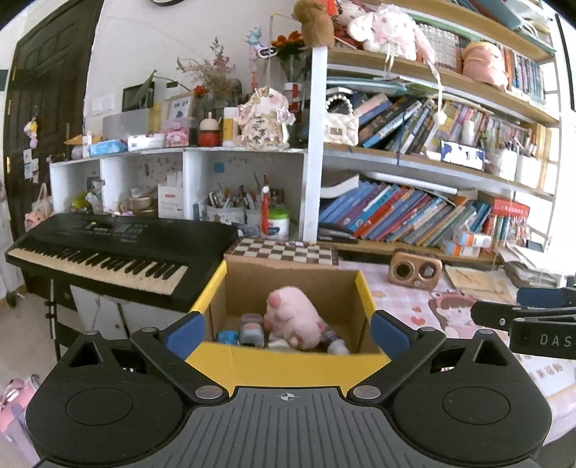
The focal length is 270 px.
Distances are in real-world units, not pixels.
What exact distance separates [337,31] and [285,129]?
350 mm

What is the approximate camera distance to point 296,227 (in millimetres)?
1001

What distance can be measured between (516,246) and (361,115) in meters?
0.720

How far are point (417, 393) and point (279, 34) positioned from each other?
110.8cm

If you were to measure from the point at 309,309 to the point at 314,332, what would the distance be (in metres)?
0.040

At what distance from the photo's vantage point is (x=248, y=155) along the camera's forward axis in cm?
100.9

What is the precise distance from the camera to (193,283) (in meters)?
0.569

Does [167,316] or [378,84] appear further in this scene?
[167,316]

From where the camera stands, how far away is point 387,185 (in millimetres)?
793

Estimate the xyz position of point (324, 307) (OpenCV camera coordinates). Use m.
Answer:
(0.064, 0.107, 0.479)

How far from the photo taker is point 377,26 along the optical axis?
53.4 cm

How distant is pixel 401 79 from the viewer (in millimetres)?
566

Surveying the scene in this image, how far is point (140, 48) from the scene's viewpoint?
2.786ft

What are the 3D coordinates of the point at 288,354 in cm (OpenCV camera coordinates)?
(0.0, 10.7, 25.7)

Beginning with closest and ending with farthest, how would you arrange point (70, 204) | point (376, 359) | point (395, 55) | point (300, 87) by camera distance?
point (376, 359), point (395, 55), point (300, 87), point (70, 204)

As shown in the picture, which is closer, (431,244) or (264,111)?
(264,111)

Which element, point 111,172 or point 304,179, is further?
point 111,172

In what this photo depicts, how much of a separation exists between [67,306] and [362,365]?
2.078 meters

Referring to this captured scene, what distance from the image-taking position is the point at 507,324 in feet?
0.423

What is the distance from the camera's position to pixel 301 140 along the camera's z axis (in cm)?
75.0

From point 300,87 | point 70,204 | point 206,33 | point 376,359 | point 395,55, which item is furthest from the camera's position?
point 70,204

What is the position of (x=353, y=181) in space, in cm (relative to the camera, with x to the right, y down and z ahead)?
(18.9, -19.7, 76.2)

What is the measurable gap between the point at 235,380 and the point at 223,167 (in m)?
0.916
